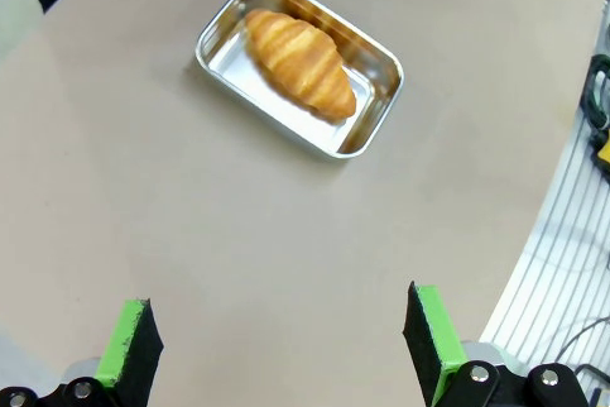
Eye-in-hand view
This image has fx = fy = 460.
Q1. Tell me how wide the croissant at <298, 56> is. In mm, please. Roughly is fine. Format: JSON
A1. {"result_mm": 74}

Q2. how long the croissant at <298, 56> in real life
In mm, please. Roughly is fine. Format: JSON
A2. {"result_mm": 148}

Q3. What's the range from the camera to the croissant at <298, 56> in mm? Roughly is fine. Format: JSON
A3. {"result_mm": 436}

